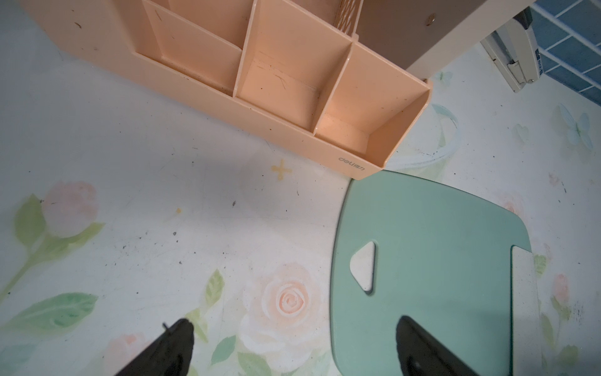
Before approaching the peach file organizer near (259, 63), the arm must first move 3.6 cm to the left and 10.3 cm up.
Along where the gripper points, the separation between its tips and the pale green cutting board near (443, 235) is 17.7 cm.
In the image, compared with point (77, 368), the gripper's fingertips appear higher.
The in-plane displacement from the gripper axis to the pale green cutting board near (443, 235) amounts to 20.7 cm to the right and 9.2 cm down.
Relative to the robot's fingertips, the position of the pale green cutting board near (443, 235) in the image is higher.
